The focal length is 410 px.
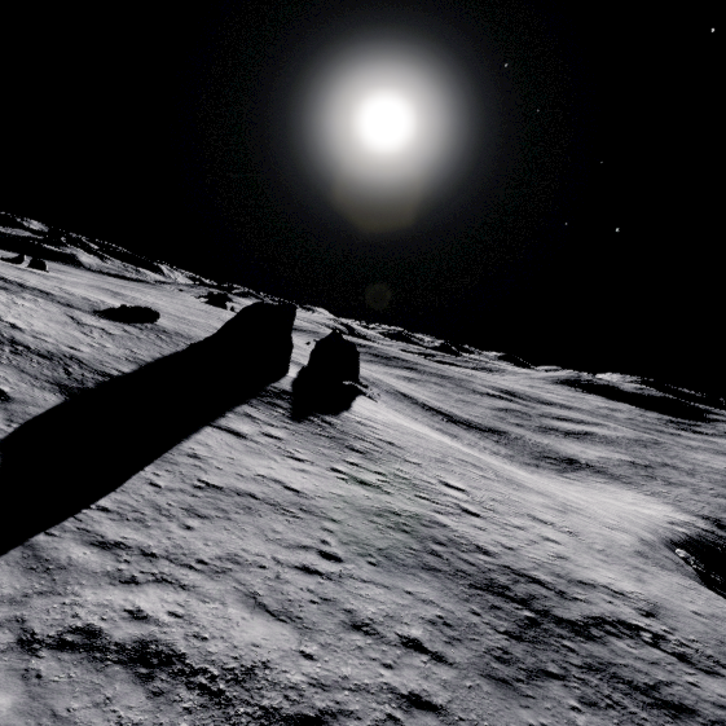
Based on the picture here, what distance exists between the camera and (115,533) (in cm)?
1089

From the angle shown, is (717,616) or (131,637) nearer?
(131,637)

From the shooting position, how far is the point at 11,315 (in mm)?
24751

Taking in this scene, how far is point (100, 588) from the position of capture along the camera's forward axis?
30.0 feet

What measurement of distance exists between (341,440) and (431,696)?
15555 mm

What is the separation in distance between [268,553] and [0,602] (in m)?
5.55

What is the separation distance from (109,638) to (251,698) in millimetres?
2850

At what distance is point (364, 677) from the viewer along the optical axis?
871cm

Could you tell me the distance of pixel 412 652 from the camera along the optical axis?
31.9 feet

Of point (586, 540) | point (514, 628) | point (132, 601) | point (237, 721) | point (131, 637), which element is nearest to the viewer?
point (237, 721)

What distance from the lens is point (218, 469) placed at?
52.0 feet

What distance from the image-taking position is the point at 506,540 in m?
17.1

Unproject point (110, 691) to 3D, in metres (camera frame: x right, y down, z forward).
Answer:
(-4.04, 5.29, 7.09)

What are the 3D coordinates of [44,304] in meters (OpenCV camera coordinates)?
(-22.82, -4.20, 30.50)

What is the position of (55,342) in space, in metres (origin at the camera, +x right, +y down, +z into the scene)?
(-16.74, -1.14, 23.22)

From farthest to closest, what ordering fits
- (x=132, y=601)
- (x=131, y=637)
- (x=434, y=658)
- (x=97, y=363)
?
(x=97, y=363)
(x=434, y=658)
(x=132, y=601)
(x=131, y=637)

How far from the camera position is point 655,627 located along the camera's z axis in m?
14.0

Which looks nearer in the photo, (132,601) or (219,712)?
(219,712)

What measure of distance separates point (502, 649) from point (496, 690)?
4.88 ft

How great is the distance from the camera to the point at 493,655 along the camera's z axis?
1041 centimetres

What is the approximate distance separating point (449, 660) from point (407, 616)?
1.41 metres

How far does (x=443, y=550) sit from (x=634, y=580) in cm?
927

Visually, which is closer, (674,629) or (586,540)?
(674,629)
